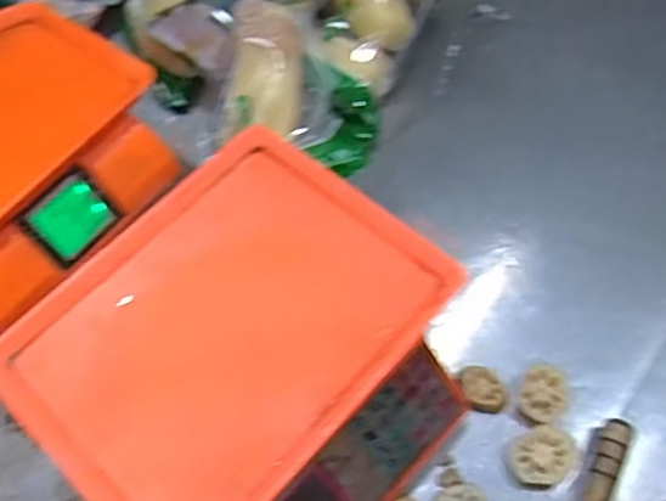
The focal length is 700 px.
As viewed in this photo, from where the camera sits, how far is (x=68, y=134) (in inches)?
25.38

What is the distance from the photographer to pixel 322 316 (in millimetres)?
536

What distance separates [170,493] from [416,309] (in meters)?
0.215

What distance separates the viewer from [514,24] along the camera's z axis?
32.60 inches

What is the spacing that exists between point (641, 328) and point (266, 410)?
342mm

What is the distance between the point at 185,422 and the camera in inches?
19.80

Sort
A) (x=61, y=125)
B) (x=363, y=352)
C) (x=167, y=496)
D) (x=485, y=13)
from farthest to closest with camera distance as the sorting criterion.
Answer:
(x=485, y=13), (x=61, y=125), (x=363, y=352), (x=167, y=496)

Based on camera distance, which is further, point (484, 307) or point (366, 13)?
point (366, 13)

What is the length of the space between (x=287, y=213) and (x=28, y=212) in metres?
0.240

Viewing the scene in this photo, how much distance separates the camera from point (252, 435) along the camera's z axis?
0.499 meters

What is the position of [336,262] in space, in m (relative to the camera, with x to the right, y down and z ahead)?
(0.002, 0.009, 0.549)

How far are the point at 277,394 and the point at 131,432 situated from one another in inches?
4.16

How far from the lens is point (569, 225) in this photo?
2.234 ft

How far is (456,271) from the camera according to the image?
0.534m

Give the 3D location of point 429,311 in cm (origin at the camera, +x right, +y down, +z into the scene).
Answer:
(7.2, 4.6, 52.3)

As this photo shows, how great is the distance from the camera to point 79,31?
70.0 centimetres

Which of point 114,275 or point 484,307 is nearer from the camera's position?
point 114,275

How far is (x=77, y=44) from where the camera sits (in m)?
0.689

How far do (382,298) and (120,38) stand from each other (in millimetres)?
529

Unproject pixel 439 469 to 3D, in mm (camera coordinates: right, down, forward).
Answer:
(88, 181, 578)

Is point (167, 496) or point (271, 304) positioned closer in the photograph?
point (167, 496)

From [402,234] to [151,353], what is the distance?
21.4 centimetres

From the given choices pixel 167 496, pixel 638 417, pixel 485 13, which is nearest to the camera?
pixel 167 496
